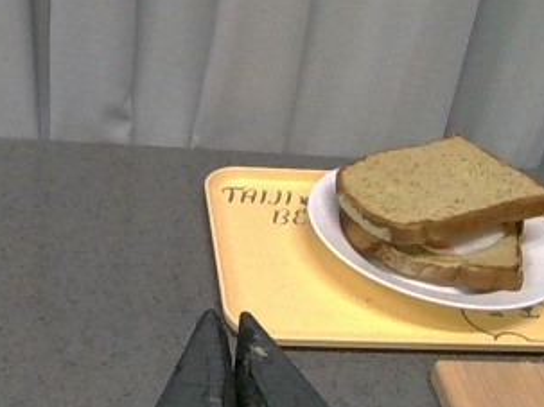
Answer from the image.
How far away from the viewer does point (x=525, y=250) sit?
roughly 0.614 m

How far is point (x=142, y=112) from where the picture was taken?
roughly 0.717 m

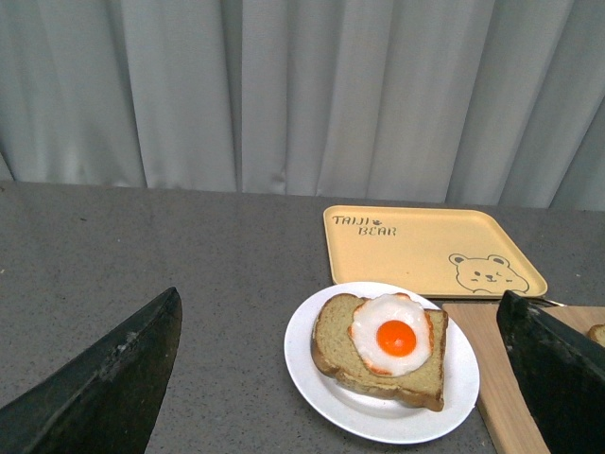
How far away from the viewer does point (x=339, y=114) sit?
roughly 0.650 m

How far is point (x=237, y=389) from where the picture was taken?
roughly 0.383 m

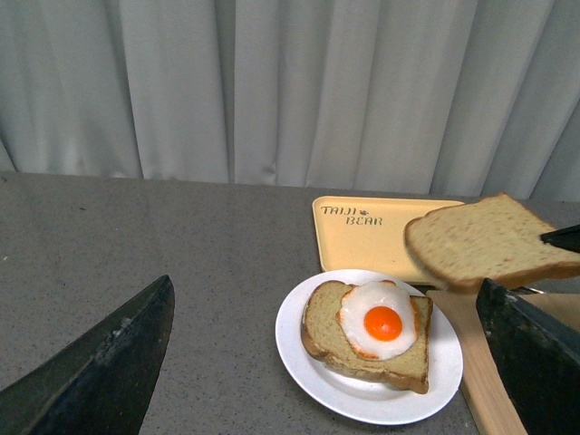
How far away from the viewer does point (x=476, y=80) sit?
roughly 0.636 m

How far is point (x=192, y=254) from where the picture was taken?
roughly 0.548 m

